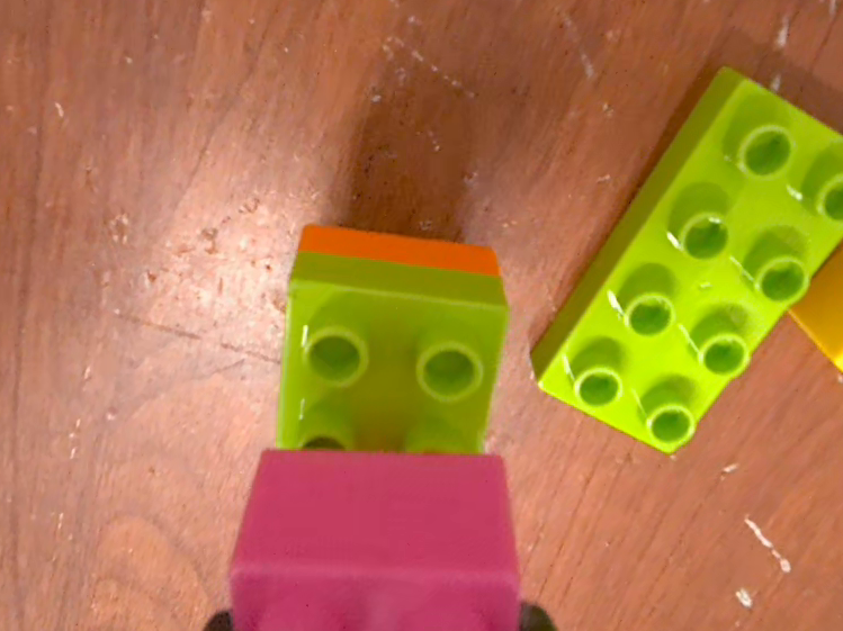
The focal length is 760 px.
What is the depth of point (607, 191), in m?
0.14
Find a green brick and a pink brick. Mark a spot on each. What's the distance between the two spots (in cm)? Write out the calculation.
Green brick: at (758, 190), depth ~ 13.0 cm
Pink brick: at (375, 588), depth ~ 7.8 cm
Gap across the image ~ 7.6 cm
Depth gap = 13.0 - 7.8 = 5.2 cm
Total distance = sqrt(gap across the image**2 + depth gap**2) = sqrt(7.6**2 + 5.2**2) = 9.2 cm
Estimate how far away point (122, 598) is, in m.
0.18
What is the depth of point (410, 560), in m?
0.08
